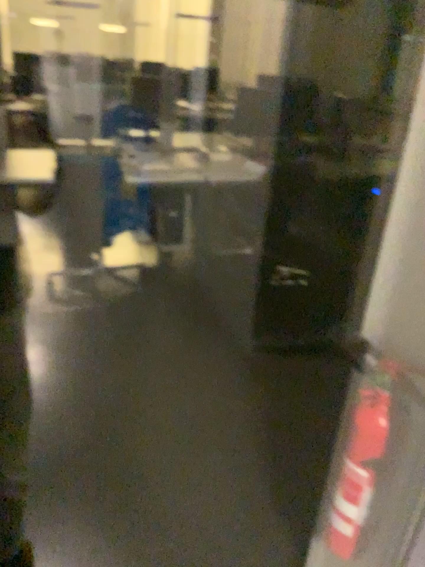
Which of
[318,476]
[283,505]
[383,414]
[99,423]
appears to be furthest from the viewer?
[99,423]

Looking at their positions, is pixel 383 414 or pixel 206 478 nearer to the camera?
pixel 383 414

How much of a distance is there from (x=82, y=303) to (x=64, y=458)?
1.28m

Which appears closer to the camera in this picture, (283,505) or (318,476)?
(283,505)

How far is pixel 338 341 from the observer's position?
281 centimetres

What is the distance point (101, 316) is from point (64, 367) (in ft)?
1.70

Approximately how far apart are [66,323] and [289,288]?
1.59 meters

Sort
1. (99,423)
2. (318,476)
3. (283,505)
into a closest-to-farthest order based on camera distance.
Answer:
(283,505), (318,476), (99,423)

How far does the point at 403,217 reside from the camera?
36.3 inches

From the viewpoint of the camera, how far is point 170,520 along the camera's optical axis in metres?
1.65

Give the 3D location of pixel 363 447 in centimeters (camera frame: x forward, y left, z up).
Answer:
(94, -29, -33)

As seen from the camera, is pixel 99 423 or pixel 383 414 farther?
pixel 99 423

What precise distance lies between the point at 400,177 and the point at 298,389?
1.64 meters

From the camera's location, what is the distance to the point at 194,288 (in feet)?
11.1

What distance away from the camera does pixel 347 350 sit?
7.90 feet

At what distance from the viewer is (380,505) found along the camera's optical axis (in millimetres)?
984

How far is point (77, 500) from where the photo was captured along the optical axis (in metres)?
1.69

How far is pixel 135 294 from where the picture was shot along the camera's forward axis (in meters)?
3.18

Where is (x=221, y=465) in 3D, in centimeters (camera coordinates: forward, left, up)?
(189, -4, -73)

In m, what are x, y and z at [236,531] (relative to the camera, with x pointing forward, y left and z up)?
(1.63, -0.08, -0.85)

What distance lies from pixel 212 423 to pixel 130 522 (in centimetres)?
59

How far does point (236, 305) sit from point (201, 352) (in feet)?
2.08

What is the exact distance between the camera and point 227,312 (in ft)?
10.2
